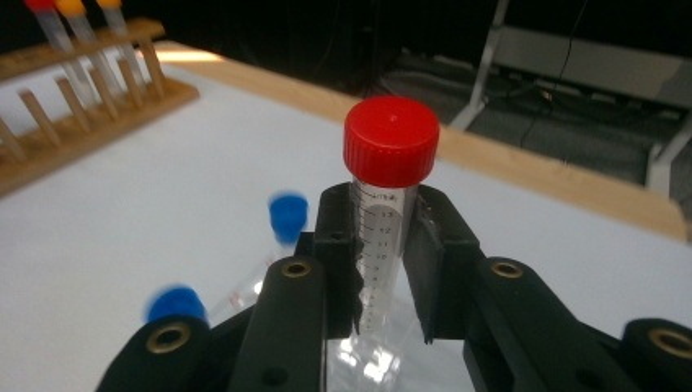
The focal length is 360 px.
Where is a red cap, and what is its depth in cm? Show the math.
Pixel: (392, 126)
Edges: (345, 139), (437, 144)
Size in the image = sqrt((437 - 345)**2 + (144 - 139)**2) = 92 px
Physical size ~ 1.7 cm
Depth = focal length * physical size / size in the image = 360 * 1.7 / 92 = 6.7 cm
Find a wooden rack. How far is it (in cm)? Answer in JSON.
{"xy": [66, 138], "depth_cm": 35.4}
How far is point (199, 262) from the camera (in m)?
0.267
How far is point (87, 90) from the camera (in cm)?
38.2
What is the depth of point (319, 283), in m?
0.066
